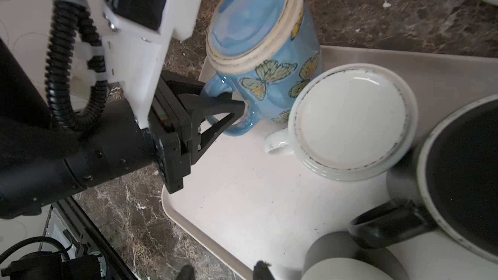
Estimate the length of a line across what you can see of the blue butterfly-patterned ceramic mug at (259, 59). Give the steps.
Physical span ~ 10.0 cm
Edges: (206, 59), (322, 59)
Apparent span = 322 - 206 = 116 px
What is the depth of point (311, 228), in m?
0.221
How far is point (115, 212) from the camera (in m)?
0.418
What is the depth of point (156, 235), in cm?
34.9
